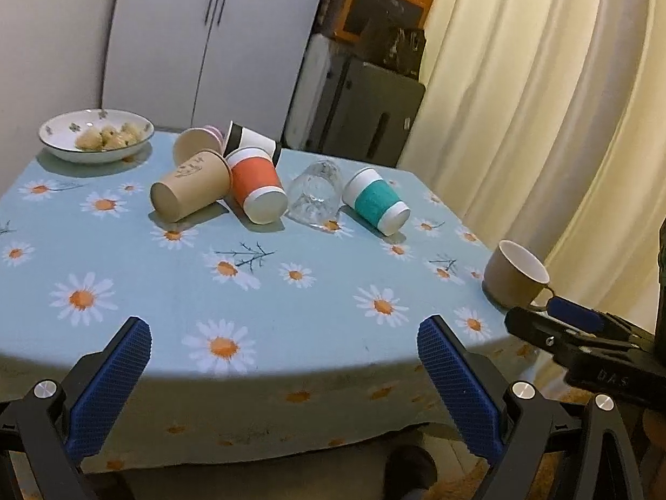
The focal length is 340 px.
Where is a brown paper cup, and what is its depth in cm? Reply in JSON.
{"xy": [199, 181], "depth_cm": 37.8}
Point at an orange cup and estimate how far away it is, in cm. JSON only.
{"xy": [256, 189], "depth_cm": 40.4}
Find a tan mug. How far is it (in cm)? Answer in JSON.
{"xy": [514, 274], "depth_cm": 37.6}
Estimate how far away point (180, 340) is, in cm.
25.4
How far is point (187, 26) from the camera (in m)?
1.37
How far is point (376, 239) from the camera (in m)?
0.48
